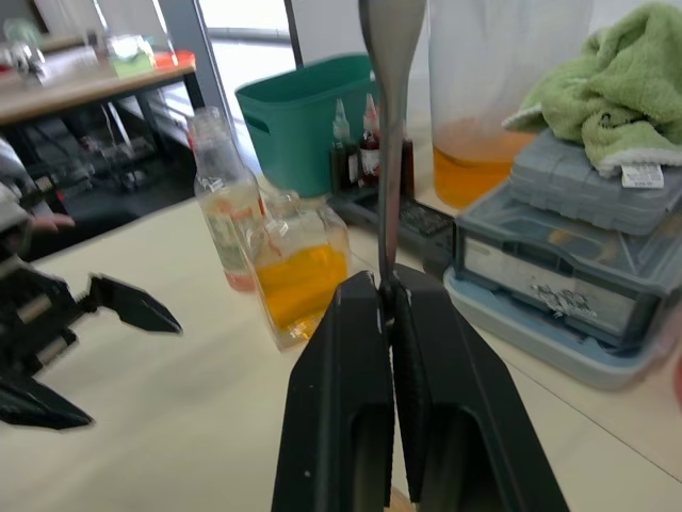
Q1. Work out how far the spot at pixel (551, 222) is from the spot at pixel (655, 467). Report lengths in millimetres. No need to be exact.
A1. 190 mm

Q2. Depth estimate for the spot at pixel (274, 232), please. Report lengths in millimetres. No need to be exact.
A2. 357 mm

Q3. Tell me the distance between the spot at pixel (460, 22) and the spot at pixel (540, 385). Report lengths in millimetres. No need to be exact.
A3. 362 mm

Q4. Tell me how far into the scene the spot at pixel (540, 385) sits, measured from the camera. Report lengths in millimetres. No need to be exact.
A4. 338 mm

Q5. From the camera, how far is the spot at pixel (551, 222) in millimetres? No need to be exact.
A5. 356 mm

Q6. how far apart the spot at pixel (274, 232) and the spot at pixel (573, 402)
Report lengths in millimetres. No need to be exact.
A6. 276 mm

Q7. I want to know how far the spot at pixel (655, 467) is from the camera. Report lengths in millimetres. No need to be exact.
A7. 279 mm

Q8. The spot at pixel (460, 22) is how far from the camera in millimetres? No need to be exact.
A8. 432 mm

